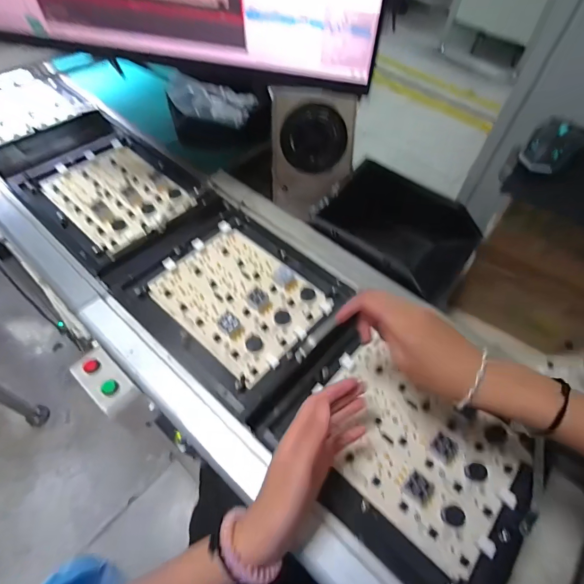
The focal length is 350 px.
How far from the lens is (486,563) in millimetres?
332

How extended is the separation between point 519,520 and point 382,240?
43.4cm

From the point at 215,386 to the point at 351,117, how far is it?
1.527 ft

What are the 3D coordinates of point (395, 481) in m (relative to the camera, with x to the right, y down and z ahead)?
(0.112, 0.202, 0.377)

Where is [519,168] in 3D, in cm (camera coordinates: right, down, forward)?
(29.8, -16.2, 44.6)

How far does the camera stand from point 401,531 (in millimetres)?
353

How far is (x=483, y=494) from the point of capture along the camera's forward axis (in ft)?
1.204

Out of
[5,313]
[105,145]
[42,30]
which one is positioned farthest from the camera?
[5,313]

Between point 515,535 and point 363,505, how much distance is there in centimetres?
15.1

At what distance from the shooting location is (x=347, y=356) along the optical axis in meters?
0.443

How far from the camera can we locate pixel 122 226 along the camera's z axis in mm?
573

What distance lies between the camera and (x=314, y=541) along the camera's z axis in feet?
1.117

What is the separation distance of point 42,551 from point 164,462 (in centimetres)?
33.8

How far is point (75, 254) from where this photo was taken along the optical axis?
1.727 feet

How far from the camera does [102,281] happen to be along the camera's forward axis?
51.3 cm

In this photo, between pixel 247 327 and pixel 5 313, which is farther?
pixel 5 313

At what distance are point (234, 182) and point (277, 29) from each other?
0.892 feet

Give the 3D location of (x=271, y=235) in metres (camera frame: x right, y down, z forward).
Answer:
(-0.032, -0.091, 0.565)

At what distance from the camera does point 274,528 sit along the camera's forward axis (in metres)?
0.271

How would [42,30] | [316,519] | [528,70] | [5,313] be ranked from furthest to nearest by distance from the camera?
1. [5,313]
2. [528,70]
3. [42,30]
4. [316,519]

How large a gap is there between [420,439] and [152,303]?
1.254 ft

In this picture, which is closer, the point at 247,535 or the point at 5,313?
the point at 247,535

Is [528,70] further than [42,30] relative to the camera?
Yes
